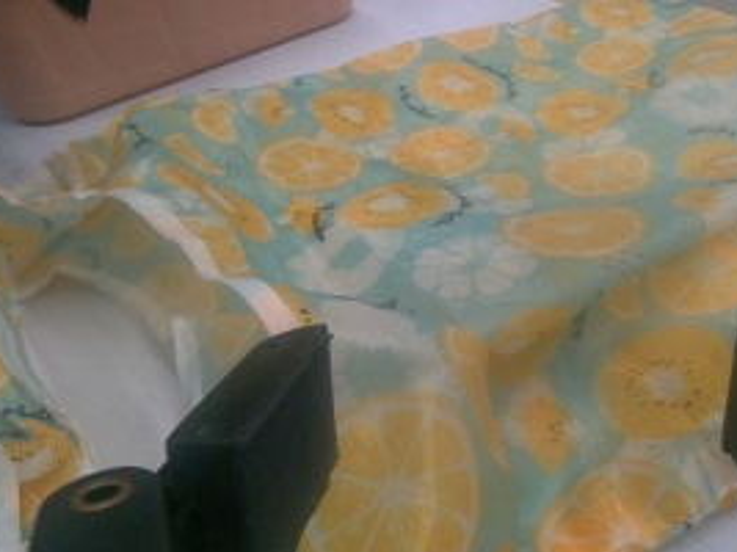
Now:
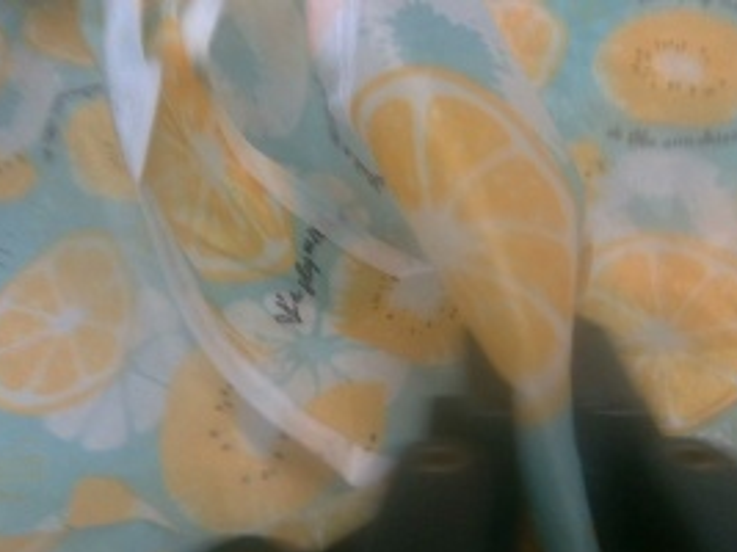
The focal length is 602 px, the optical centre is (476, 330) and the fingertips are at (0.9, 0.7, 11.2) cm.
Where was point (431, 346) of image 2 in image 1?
[467, 354]
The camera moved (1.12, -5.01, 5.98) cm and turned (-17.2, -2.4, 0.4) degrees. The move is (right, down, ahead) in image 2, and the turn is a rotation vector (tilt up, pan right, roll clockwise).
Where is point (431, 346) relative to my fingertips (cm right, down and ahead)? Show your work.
Match in image 1: (467, 354)
Lens distortion: small
With the camera's turn undone = (467, 354) rotated by (17.2, 2.4, -0.4) degrees = (492, 170)
Shift in y = 170 - 346 = -176 px
Pixels from centre = 170 - 330 = -160 px
Depth = (focal length × move down - pixels from centre × move ahead) / shift = (602 × (-5.01) - (-160) × 5.98) / (-176) = (-3016.02 - (-956.8)) / (-176) = -2059.22 / (-176) = 11.7 cm
Right of the camera = (x - centre x) × depth / focal length = (431 - 476) × 11.7 / 602 = -0.9 cm
Down from the camera = (y - centre y) × depth / focal length = (346 - 330) × 11.7 / 602 = 0.3 cm
From the fingertips = (right, down, depth) - fingertips = (-0.9, 0.3, 11.7) - (0.9, 0.7, 11.2) = (-1.8, -0.4, 0.5) cm
Between the fingers? maybe
